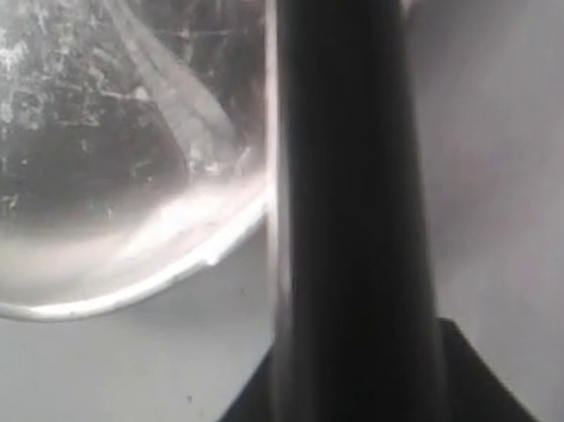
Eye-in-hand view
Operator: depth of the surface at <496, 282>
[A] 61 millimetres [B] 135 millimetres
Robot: B
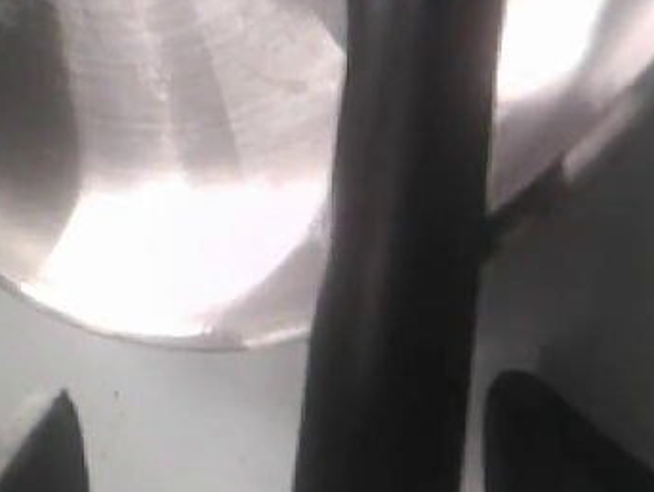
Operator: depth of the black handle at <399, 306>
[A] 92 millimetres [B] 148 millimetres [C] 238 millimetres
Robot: A
